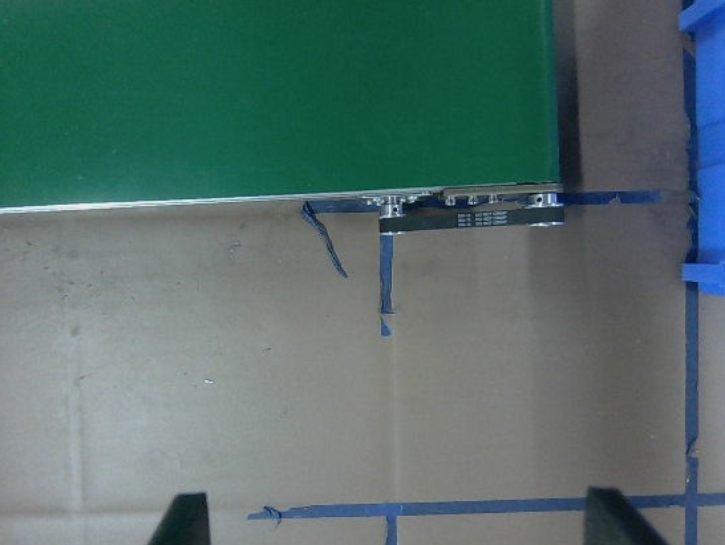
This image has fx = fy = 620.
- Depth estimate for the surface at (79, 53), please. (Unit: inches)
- Roughly 16.0 inches
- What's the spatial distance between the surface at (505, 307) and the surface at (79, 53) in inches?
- Roughly 14.0 inches
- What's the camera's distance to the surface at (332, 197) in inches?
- Roughly 16.3 inches
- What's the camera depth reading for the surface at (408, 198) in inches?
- Roughly 16.3 inches
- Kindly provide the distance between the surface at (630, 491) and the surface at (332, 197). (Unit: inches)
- Roughly 13.1 inches
